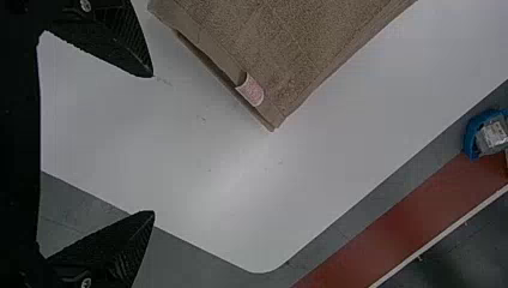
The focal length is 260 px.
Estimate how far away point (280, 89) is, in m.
0.25
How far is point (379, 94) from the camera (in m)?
0.31
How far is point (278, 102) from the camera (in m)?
0.26
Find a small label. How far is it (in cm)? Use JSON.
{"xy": [252, 90], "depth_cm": 22.7}
